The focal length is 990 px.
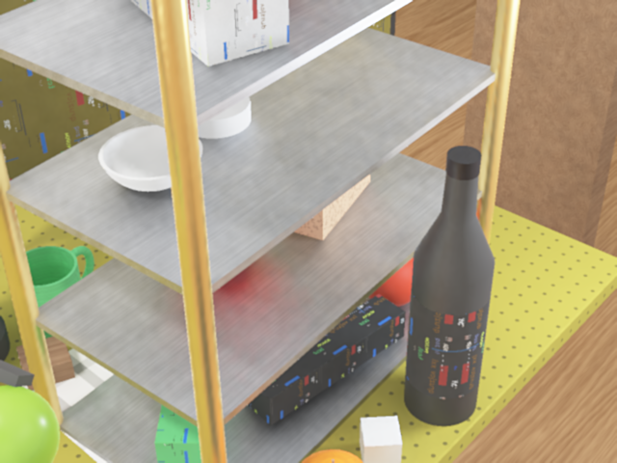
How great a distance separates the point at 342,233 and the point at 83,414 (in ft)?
1.06

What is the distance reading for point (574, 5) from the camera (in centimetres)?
227.1

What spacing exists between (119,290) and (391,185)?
326mm

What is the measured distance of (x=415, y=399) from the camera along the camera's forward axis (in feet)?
3.28

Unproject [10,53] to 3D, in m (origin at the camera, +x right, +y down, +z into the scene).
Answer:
(-0.218, -0.130, 0.722)

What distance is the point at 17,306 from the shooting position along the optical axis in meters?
0.90

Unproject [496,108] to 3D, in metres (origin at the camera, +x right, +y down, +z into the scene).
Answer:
(0.193, -0.126, 1.015)

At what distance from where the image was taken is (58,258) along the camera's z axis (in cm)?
112.6

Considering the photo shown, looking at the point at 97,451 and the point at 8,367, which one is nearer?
the point at 8,367

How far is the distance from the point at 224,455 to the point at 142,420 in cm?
21.3

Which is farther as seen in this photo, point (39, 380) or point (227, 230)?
point (39, 380)

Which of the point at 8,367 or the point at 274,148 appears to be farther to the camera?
the point at 274,148

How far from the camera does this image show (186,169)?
64.3 centimetres

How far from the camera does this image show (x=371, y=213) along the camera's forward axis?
3.432 ft

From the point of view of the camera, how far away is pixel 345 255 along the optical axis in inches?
38.94

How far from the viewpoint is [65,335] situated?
2.946 feet

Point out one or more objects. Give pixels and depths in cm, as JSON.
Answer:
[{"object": "bottle", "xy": [449, 302], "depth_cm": 90.7}, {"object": "box", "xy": [333, 357], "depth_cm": 102.2}, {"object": "bowl", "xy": [139, 158], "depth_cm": 86.0}, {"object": "block", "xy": [380, 440], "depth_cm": 94.3}]

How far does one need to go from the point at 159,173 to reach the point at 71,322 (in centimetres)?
17.5
